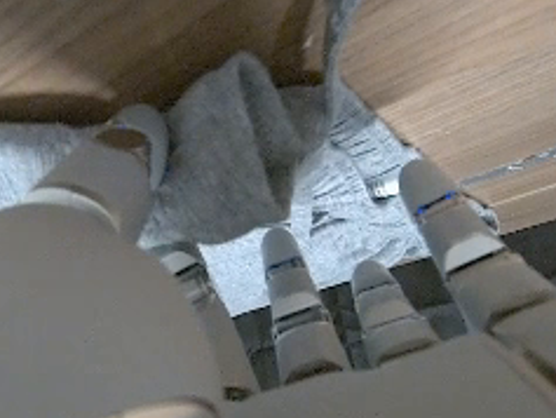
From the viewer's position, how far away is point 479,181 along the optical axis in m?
0.295

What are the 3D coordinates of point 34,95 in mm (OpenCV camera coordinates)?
(-60, -26, 120)

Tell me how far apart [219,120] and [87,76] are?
1.30 inches

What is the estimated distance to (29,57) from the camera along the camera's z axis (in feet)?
0.355

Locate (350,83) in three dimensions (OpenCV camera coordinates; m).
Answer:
(0.019, -0.033, 0.162)

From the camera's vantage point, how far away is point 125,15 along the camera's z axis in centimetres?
10.8

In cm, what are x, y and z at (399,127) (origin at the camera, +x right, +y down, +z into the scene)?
(4.1, -2.6, 20.4)

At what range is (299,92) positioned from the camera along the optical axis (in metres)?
0.144

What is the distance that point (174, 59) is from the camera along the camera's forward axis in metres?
0.126

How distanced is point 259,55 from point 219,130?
0.021 metres

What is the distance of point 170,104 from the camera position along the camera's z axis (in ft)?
0.465

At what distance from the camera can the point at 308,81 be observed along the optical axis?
0.493ft

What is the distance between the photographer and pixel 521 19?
6.39 inches

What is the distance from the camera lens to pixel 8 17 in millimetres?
97

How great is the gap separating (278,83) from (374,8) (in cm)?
2.8
